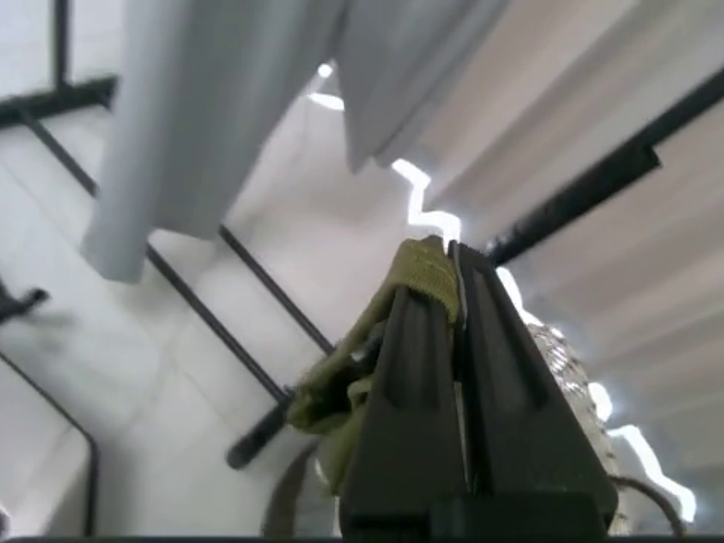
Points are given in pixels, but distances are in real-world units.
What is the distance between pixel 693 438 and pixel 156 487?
1.261 metres

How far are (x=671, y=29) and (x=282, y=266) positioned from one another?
866 millimetres

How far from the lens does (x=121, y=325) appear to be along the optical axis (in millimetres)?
846

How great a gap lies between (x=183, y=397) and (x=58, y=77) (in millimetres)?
606

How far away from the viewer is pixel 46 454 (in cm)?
51.0

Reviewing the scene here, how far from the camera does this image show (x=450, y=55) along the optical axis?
60.8cm

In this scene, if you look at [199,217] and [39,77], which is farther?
[39,77]

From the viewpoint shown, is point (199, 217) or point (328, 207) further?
point (328, 207)

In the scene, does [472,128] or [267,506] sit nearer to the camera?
[267,506]

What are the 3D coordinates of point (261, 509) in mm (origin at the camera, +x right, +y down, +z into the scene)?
(-164, 393, 818)

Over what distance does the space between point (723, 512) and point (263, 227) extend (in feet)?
4.676

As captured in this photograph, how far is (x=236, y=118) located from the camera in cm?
57.1

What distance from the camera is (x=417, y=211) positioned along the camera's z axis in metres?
1.309

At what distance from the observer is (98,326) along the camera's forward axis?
829 millimetres

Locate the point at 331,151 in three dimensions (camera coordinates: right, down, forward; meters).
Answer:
(-0.077, -0.308, 1.268)

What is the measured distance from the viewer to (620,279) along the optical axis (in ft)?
3.706

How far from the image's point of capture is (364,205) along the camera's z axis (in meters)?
1.241

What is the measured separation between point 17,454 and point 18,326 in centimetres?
34.9

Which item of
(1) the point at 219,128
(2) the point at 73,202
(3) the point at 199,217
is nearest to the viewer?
(1) the point at 219,128

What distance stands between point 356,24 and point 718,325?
102.3 centimetres

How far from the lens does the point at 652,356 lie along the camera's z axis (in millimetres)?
1159

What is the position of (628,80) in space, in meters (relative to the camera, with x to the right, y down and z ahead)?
(0.518, -0.372, 0.904)

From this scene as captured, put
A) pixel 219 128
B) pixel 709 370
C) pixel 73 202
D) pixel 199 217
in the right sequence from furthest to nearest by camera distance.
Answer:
pixel 709 370, pixel 73 202, pixel 199 217, pixel 219 128
